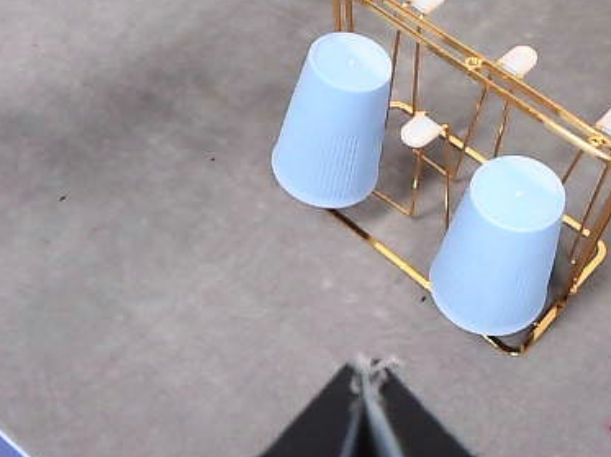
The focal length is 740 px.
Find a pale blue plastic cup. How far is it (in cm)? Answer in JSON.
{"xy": [331, 138], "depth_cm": 47.3}
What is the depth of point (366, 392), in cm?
11.5
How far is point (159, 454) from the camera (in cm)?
48.8
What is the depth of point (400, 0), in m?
0.719
